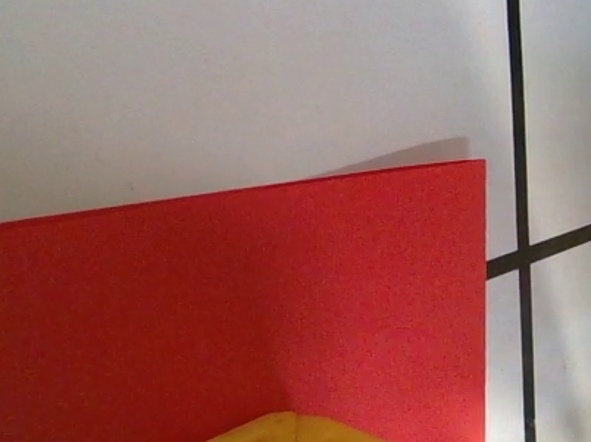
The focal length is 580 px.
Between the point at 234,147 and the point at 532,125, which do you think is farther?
the point at 532,125

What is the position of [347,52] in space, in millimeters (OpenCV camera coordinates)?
(8, -27, 93)

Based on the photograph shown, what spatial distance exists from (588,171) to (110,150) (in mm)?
108

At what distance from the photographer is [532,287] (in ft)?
0.414

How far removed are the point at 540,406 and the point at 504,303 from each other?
3.0cm

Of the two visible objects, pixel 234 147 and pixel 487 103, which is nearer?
pixel 234 147

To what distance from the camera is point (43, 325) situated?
0.069m

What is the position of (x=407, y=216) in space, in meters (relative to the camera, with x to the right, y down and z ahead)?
(0.019, -0.001, 0.098)

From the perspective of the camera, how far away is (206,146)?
8.2 centimetres

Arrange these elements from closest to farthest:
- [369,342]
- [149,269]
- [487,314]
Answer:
[149,269] < [369,342] < [487,314]

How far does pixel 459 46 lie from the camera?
0.107m

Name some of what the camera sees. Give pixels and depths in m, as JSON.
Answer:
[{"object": "red paper", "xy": [152, 348], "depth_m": 0.077}]

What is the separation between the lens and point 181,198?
7.9 cm

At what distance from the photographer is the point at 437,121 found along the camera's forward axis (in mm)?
106

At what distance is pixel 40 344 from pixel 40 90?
1.21 inches

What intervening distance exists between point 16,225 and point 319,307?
4.5 cm

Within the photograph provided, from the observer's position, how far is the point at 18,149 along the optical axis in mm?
68

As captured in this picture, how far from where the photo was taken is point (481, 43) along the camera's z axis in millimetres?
110
